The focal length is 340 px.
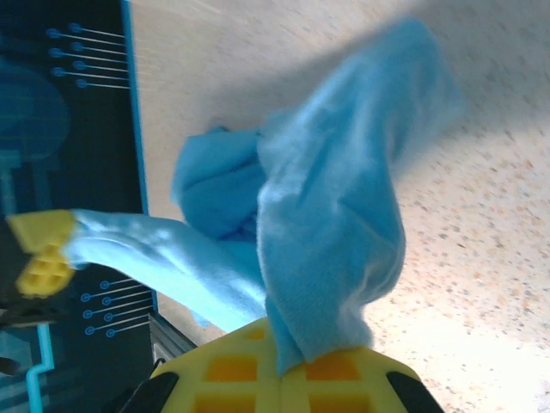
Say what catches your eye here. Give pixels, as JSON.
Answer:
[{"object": "blue shirt", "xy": [335, 224]}]

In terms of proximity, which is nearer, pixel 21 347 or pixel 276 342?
pixel 276 342

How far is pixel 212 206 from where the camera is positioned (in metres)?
0.304

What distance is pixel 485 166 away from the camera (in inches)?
7.40

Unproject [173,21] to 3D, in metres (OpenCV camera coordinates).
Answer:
(-0.157, -0.287, 0.508)

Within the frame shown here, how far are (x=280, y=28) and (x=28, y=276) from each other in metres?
0.293

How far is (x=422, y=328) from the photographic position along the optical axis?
22.9 centimetres

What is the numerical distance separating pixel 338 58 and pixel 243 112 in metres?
0.143

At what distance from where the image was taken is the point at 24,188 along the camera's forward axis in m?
0.641

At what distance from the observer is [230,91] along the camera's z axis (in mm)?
395

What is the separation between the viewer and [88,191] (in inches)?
27.79

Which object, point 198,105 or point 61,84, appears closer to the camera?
point 198,105

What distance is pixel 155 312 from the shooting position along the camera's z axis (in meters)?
0.753

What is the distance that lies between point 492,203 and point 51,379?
82.5 cm

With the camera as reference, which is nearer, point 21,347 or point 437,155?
point 437,155

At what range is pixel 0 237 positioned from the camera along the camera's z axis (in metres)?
0.232

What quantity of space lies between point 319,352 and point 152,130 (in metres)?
0.639

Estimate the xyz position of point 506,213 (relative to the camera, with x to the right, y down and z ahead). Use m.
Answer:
(0.126, 0.002, 0.182)
